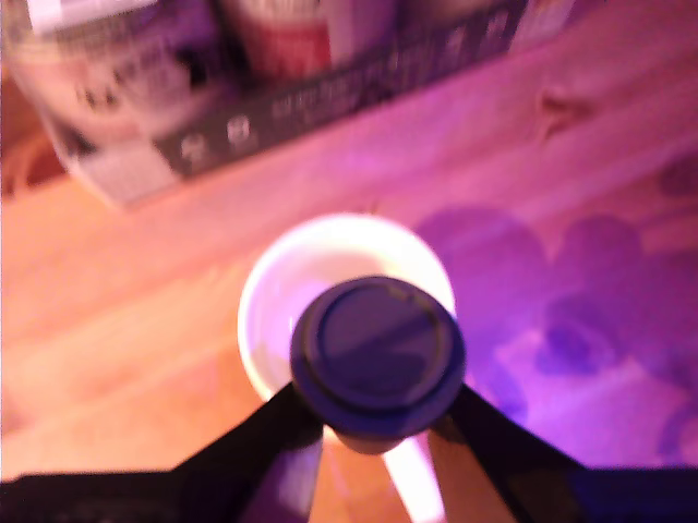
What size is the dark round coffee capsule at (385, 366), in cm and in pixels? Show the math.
True span ~ 3.1 cm
Opposite edges: (317, 298), (437, 417)
Span in the image = sqrt((437 - 317)**2 + (417 - 298)**2) = 169 px
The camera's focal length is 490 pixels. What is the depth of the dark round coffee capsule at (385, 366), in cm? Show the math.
Depth = focal length * true span / span in the image = 490 * 3.1 / 169 = 9.0 cm
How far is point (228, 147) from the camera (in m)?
0.29
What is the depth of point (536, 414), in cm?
25.6
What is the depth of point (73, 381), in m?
0.27
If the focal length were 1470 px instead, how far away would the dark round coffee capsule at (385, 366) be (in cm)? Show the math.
Depth = focal length * true span / span in the image = 1470 * 3.1 / 169 = 27.0 cm
